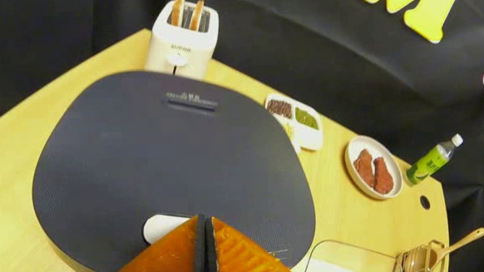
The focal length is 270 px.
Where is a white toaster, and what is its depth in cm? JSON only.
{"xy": [179, 46], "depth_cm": 41.9}
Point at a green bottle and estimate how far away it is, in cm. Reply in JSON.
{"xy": [437, 155], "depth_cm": 48.6}
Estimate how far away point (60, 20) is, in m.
0.687
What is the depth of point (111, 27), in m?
0.808
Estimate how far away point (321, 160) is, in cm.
54.2
